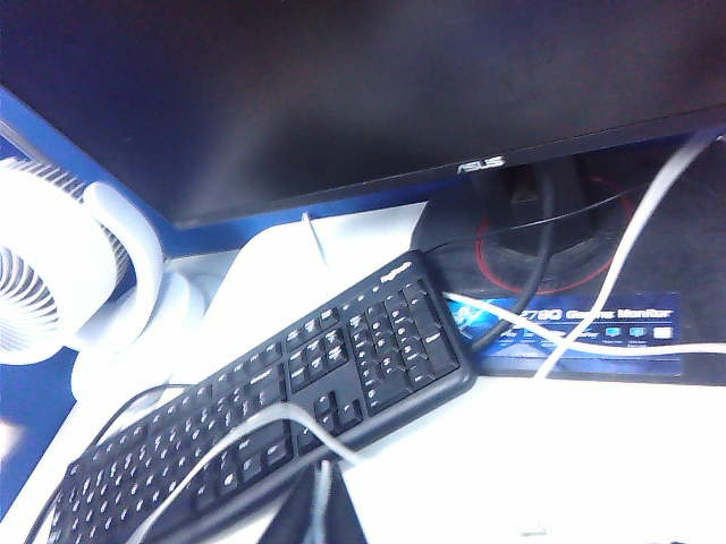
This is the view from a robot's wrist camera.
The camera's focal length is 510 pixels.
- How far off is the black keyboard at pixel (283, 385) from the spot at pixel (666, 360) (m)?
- 0.286 m
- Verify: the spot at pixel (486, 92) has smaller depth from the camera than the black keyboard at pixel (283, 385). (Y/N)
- Y
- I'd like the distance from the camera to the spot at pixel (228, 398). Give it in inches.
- 18.3 in
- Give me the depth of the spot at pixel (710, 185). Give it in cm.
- 37.4 cm
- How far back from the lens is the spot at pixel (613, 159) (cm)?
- 43.0 cm
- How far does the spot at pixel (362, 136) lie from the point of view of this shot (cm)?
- 31.8 cm
